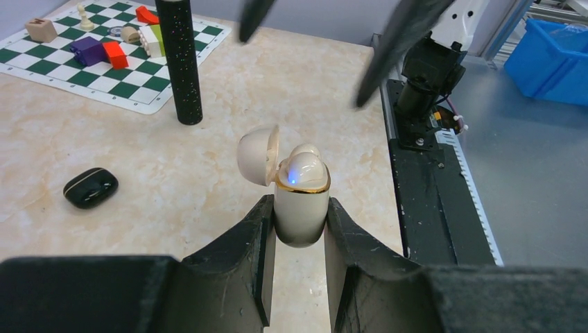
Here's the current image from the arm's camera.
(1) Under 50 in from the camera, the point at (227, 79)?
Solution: Yes.
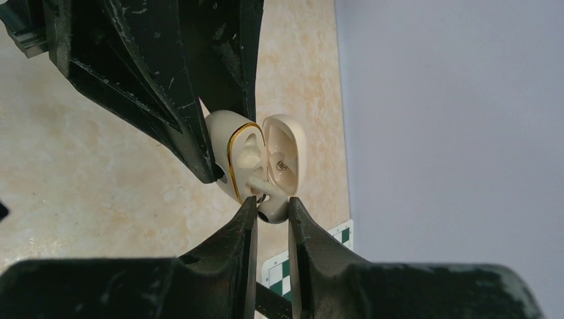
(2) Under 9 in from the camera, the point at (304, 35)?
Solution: No.
